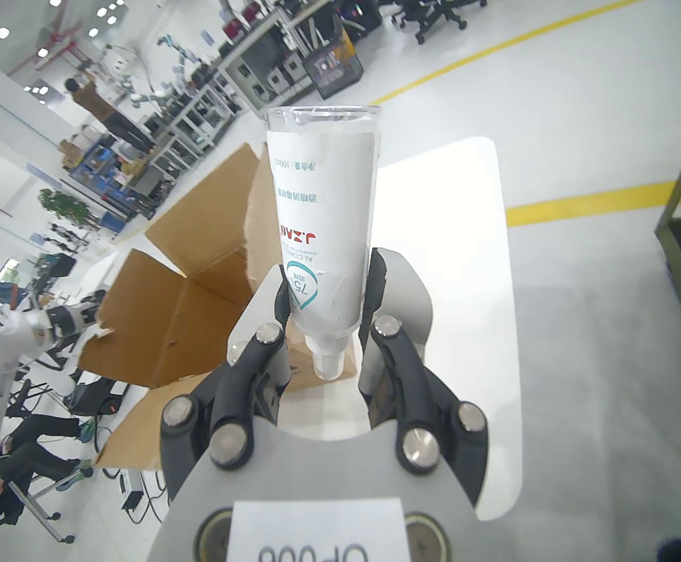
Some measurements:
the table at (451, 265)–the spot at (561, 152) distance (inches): 44
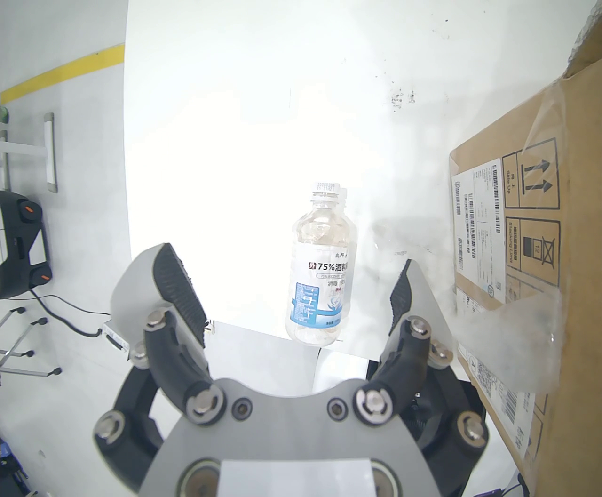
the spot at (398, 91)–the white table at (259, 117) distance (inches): 6
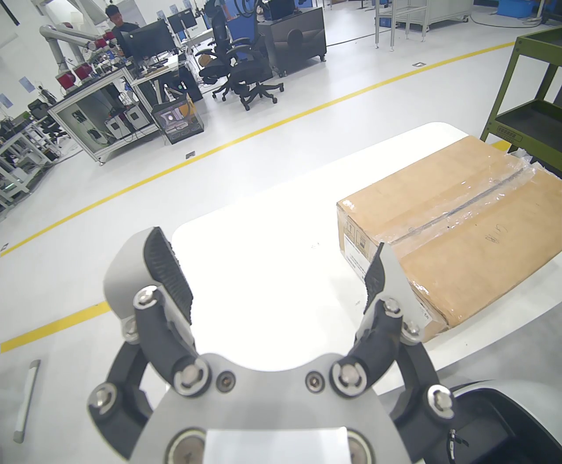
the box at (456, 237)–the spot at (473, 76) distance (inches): 119
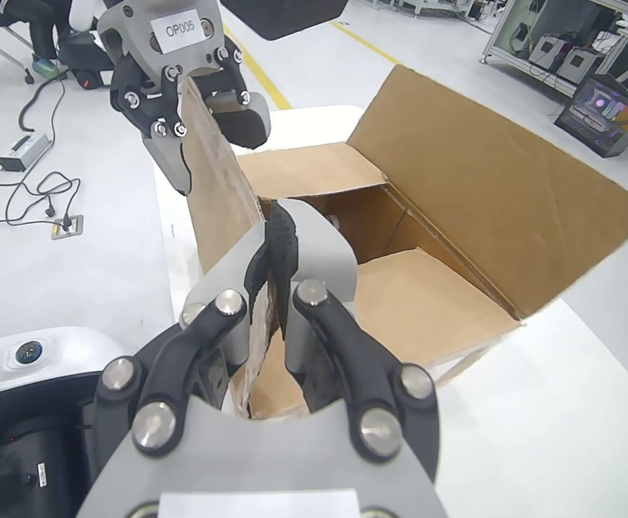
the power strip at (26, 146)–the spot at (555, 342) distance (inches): 81
